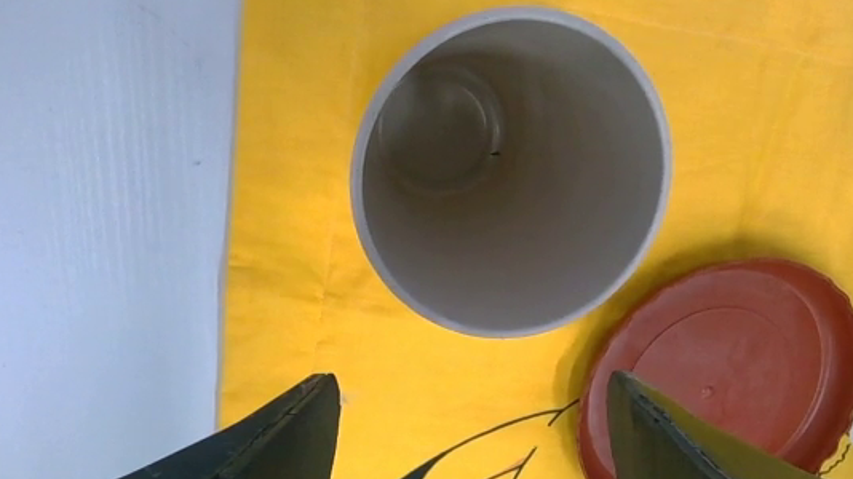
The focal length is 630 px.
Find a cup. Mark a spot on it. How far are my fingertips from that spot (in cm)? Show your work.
Where the fingertips would meet: at (470, 386), depth ≈ 14.9 cm
Cup: at (508, 170), depth ≈ 28.1 cm
Forward = object depth − fingertip depth = 28.1 − 14.9 = 13.2 cm
Right of the fingertips ≈ 1.8 cm
Down from the fingertips ≈ -8.0 cm
Distance = √(forward² + right² + down²) = √(13.2² + 1.8² + (-8.0)²) = 15.5 cm
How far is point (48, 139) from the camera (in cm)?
25.0
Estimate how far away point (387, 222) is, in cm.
19.7
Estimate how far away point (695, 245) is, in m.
0.323
